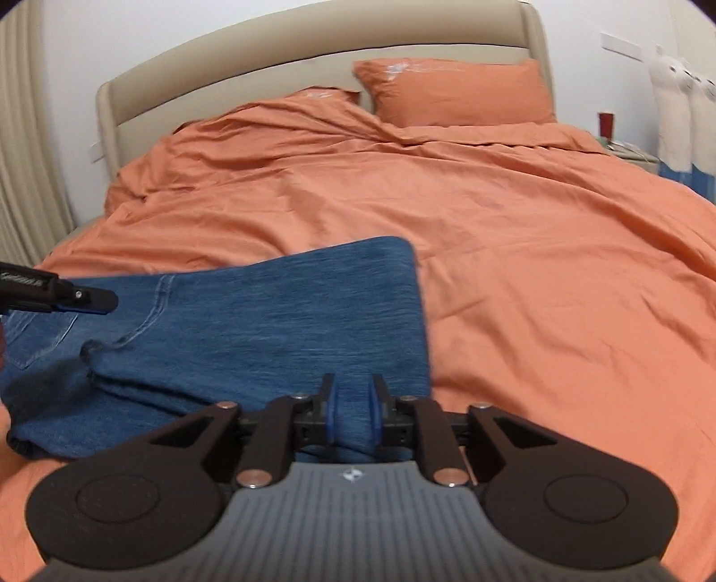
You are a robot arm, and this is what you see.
Depth comparison of the orange duvet at (514, 233) and the spot at pixel (566, 178): the farther is the spot at pixel (566, 178).
Measured point to point, the orange duvet at (514, 233) and the spot at pixel (345, 159) are 48.3cm apart.
The vector from the spot at pixel (301, 325) to the spot at pixel (566, 178) has a length of 44.8cm.
Of the spot at pixel (345, 159) and the spot at pixel (301, 325), the one nearer the lens is the spot at pixel (301, 325).
Checking the spot at pixel (256, 97) against the spot at pixel (167, 232), the farther from the camera turns out to be the spot at pixel (256, 97).
Looking through the camera, the spot at pixel (453, 121) is about 85.5cm away.
